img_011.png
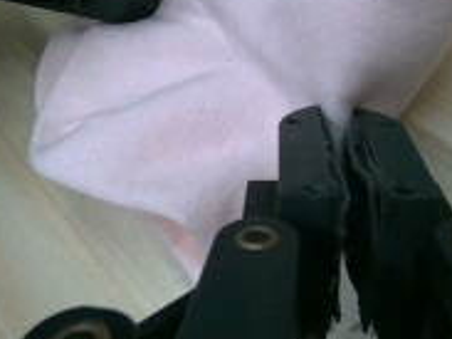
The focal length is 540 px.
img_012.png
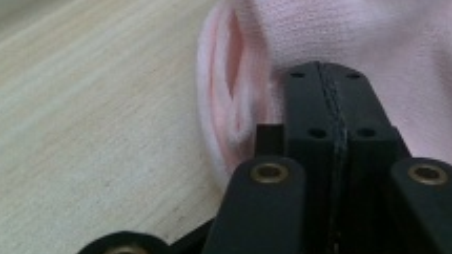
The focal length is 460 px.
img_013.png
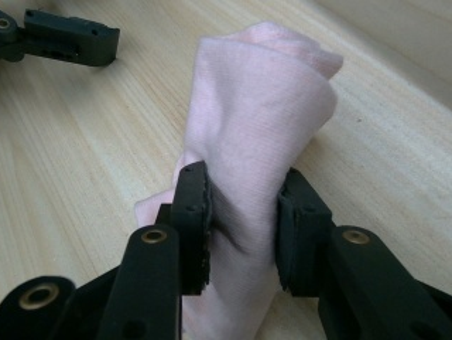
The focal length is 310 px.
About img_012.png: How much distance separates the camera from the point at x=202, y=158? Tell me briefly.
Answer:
Somewhere near 0.118 meters.
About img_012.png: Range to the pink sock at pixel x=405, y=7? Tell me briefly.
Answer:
Looks like 0.092 meters.
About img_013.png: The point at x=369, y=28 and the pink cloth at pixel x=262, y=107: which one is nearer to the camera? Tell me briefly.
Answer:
The pink cloth at pixel x=262, y=107, I think.
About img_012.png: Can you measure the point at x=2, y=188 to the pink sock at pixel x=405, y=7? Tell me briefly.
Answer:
It's about 0.101 meters.
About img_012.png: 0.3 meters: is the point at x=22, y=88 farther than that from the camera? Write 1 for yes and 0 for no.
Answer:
0
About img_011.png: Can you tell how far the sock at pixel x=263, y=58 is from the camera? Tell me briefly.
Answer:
Around 0.100 meters.
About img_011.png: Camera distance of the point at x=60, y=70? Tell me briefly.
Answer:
I'd say 0.129 meters.
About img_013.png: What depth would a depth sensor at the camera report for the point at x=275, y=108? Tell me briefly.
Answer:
Around 0.079 meters.
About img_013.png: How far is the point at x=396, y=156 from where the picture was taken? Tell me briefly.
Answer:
Depth: 0.110 meters.
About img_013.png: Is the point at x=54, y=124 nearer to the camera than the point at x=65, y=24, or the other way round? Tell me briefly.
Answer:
the point at x=65, y=24
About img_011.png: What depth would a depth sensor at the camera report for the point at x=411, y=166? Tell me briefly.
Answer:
0.074 meters or so.
